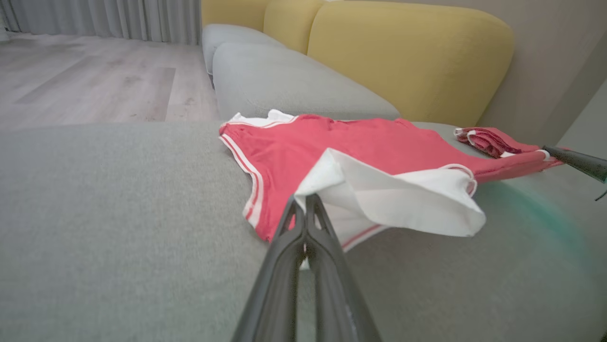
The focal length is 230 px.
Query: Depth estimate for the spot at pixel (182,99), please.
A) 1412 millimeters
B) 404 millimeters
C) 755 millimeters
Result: A
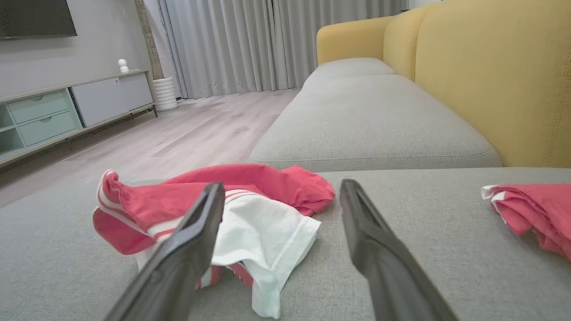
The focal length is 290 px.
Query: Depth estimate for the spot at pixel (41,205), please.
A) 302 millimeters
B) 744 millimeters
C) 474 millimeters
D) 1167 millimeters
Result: C
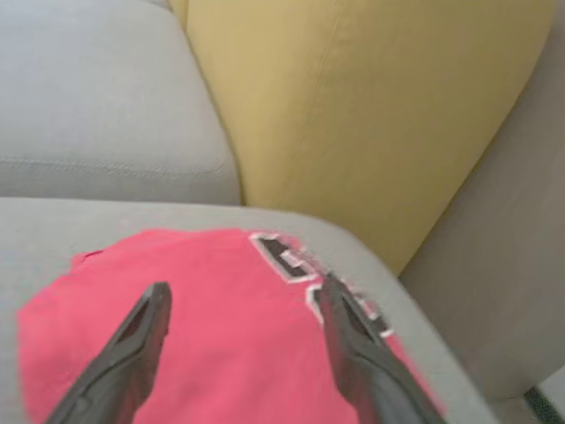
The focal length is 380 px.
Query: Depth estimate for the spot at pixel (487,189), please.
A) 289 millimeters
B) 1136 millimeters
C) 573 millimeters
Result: C
